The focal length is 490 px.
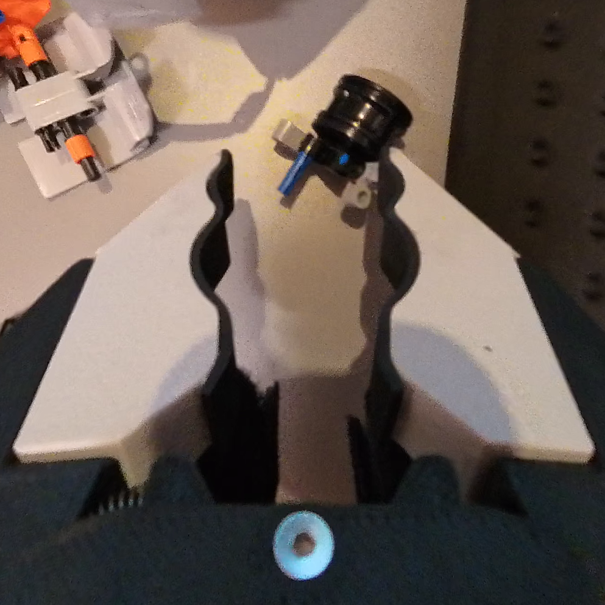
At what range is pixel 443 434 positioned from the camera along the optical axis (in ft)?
0.229

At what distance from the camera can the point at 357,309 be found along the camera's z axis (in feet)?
0.620

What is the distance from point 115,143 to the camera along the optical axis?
0.176 meters

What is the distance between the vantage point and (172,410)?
2.78 inches

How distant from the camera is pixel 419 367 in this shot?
0.075 m

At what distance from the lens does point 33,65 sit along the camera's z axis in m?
0.162

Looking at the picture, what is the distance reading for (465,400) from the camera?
0.233ft

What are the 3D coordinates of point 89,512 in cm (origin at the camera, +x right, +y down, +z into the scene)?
(-2.4, 2.3, 6.2)

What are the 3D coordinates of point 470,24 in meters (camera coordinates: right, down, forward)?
(0.064, -0.106, 0.167)

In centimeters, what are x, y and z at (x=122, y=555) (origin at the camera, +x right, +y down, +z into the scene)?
(-1.8, 2.4, 5.5)

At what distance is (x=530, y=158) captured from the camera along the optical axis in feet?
0.539

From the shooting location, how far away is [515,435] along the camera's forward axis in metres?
0.067
